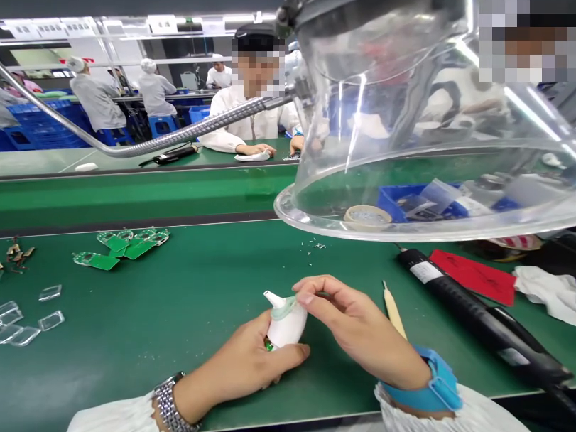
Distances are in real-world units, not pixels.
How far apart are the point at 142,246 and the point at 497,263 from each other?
1.962 feet

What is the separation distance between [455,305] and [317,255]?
18.3 cm

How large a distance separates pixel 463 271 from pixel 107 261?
569 millimetres

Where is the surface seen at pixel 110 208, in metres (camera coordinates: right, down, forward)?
(-0.443, -0.025, 0.485)

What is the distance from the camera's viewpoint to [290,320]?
0.734ft

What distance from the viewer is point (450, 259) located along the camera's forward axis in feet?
1.365

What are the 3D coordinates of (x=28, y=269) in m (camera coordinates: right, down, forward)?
(-0.439, 0.122, 0.307)

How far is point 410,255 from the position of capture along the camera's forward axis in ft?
1.267

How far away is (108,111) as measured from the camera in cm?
253.3

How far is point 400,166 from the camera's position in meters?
0.920

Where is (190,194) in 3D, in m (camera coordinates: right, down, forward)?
(-0.268, -0.077, 0.571)

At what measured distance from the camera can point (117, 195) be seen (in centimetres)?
51.2

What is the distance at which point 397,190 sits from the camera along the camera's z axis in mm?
487

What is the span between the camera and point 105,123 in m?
2.534

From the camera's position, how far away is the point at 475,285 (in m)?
0.373
